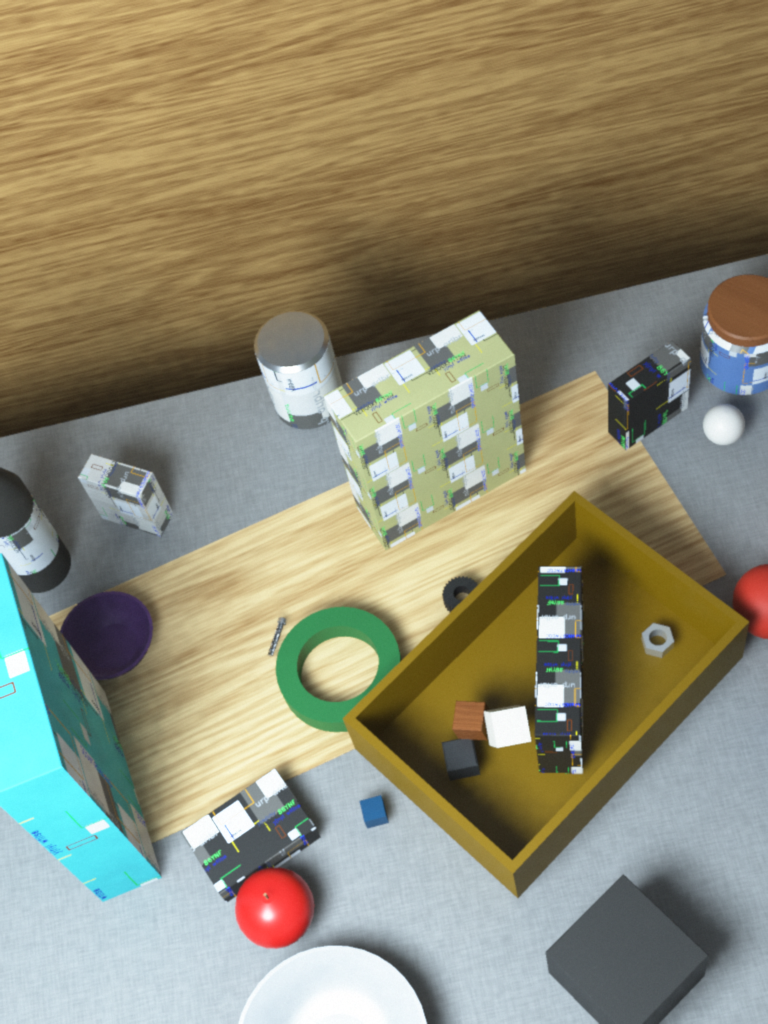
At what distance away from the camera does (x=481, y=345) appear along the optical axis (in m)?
1.35

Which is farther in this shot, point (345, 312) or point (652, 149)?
point (345, 312)

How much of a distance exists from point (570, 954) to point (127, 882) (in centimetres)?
39.2

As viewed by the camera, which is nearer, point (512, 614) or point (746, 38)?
point (512, 614)

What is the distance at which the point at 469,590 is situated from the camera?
1445 mm

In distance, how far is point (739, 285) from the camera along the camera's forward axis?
1.48m

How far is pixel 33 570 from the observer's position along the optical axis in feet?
4.87

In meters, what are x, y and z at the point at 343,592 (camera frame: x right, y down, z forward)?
(-0.039, 0.077, 1.478)

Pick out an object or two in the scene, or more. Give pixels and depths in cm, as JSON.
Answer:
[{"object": "box", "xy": [559, 670], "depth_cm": 130.7}, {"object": "bowl", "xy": [109, 633], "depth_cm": 148.5}]

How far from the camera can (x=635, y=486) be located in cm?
149.3

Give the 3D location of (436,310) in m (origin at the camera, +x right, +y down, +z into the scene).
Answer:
(0.066, -0.254, 1.940)

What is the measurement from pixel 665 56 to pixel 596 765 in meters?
0.77

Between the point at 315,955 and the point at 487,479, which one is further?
the point at 487,479

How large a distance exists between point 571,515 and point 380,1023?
1.572 ft

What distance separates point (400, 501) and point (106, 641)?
12.42 inches

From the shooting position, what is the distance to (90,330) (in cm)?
184.3

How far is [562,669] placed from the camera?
130.7cm

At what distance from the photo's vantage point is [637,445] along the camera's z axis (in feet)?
4.97
